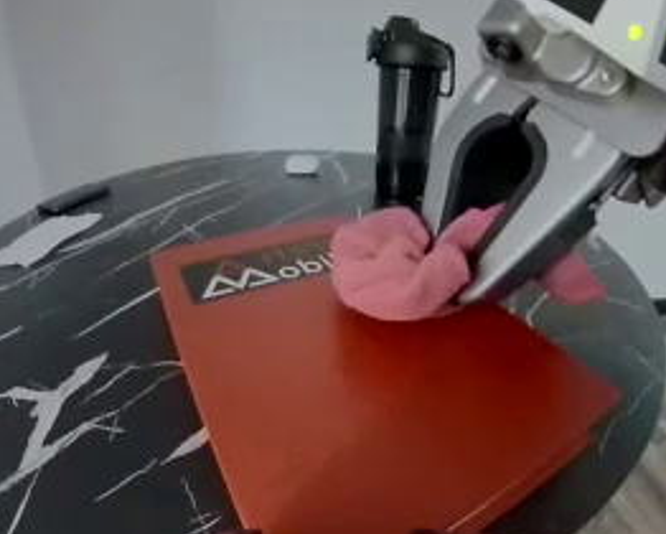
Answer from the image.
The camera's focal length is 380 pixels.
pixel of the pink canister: Not found.
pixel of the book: [395, 433]
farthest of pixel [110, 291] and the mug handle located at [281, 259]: Not in the image.
